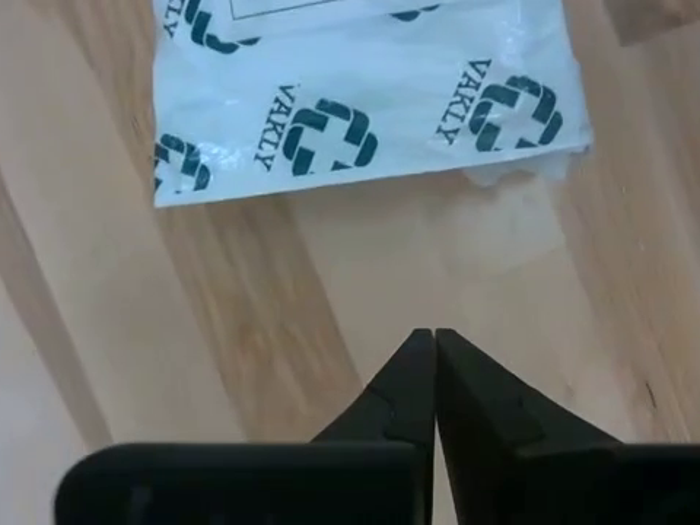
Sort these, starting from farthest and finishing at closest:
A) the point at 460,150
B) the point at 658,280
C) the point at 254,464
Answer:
the point at 658,280 > the point at 460,150 > the point at 254,464

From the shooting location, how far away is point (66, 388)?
0.175m

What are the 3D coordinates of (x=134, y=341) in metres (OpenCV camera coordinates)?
(-0.076, 0.028, 0.173)

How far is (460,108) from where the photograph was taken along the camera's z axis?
0.118 metres

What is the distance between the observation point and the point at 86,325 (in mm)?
174

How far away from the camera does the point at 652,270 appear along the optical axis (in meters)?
0.163

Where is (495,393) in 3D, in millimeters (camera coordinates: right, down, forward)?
(22, 20, 71)

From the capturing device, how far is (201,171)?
13.3cm

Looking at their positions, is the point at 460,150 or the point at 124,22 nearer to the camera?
the point at 460,150

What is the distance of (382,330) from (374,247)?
30 mm

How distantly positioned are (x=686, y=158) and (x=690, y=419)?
0.096 m

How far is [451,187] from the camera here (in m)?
0.166

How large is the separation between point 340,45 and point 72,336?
0.446 ft

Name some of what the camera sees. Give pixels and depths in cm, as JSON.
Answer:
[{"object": "packet", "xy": [356, 88], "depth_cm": 12.1}]

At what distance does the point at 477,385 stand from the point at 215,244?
121mm

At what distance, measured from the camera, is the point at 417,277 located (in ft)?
0.549

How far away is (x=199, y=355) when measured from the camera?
0.565 ft

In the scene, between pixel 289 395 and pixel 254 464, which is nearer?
pixel 254 464
